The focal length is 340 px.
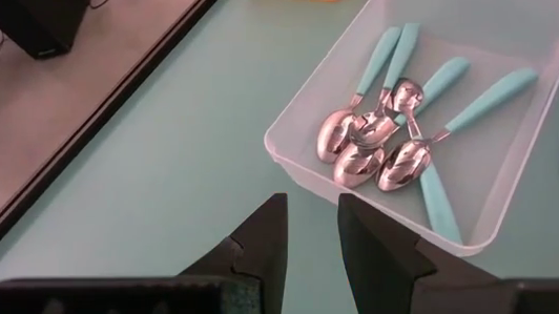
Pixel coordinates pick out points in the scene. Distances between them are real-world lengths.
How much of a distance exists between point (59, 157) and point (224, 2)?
1.077ft

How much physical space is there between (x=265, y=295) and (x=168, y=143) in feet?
1.228

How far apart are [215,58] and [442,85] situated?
0.962ft

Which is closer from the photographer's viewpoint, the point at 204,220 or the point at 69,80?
the point at 204,220

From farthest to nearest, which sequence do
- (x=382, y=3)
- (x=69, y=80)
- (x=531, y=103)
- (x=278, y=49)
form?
(x=69, y=80) → (x=278, y=49) → (x=382, y=3) → (x=531, y=103)

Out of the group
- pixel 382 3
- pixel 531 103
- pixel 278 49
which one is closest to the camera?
pixel 531 103

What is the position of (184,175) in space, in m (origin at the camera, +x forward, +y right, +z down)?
(0.381, -0.106, 0.021)

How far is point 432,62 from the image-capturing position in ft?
1.237

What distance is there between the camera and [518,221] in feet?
0.903

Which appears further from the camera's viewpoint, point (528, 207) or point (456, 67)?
point (456, 67)

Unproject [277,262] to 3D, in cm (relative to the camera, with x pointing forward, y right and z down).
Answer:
(7.9, 0.0, 2.4)

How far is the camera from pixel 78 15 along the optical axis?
90.63 inches

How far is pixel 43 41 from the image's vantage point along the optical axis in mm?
2055

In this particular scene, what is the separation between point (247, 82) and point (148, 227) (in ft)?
0.683

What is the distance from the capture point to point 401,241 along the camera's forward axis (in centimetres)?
7.2

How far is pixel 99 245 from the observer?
0.359 meters

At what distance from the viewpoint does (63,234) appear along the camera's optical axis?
377 millimetres

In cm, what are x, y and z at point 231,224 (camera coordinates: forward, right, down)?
(33.7, -4.7, 6.6)

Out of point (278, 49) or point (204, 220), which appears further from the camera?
point (278, 49)

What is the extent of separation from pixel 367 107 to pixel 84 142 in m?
0.358

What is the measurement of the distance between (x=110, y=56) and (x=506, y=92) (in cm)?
216.2

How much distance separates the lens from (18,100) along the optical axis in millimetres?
2011

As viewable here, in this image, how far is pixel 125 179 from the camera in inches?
15.67
